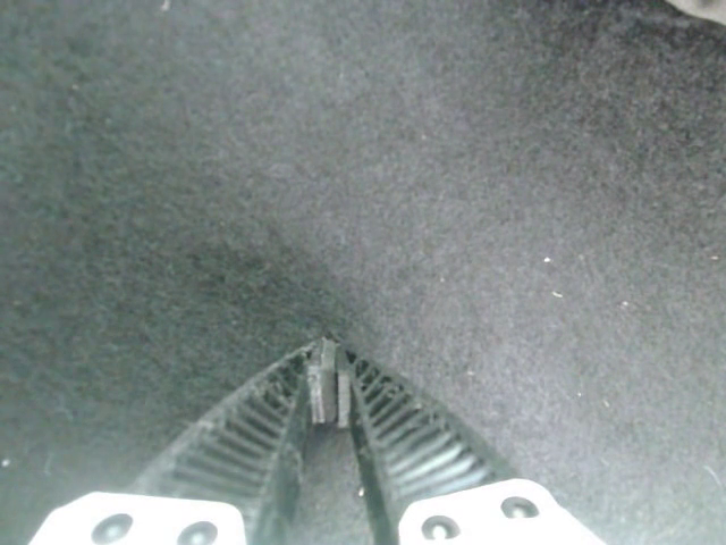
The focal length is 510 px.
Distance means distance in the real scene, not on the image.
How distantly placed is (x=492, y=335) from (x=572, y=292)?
0.104 feet

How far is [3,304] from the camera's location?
0.490 feet

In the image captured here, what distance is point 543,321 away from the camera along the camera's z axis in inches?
6.88

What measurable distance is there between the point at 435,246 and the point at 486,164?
3.4 centimetres

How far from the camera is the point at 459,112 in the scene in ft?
0.571

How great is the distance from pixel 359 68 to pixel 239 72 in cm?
3.9

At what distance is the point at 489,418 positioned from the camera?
0.171 metres

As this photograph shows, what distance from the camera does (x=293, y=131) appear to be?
0.167m

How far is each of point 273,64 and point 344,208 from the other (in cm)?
5.1

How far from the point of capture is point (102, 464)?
153 millimetres

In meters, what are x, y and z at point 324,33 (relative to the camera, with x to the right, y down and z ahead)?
(-0.018, -0.079, 0.169)

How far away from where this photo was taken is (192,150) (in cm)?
16.2

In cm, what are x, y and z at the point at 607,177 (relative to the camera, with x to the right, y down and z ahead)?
(8.1, -3.4, 18.2)

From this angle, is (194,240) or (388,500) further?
(194,240)

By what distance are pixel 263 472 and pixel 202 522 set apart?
0.058ft

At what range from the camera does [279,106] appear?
0.546ft

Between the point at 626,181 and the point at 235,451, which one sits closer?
the point at 235,451

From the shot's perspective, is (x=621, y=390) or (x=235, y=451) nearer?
(x=235, y=451)

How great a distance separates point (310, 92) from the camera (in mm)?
168

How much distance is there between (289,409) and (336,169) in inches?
3.47

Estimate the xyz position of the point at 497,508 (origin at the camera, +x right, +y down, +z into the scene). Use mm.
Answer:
(18, 36, 78)
